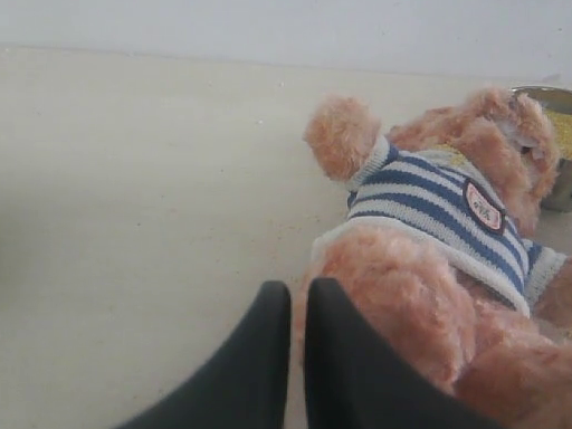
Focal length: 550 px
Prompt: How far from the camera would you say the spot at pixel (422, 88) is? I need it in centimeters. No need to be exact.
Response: 65 cm.

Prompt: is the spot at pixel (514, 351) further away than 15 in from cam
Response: No.

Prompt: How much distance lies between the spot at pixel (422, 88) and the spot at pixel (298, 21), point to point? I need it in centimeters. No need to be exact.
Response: 17 cm.

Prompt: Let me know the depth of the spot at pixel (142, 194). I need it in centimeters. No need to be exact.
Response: 44 cm.

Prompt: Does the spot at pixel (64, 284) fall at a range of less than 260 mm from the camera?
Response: No.

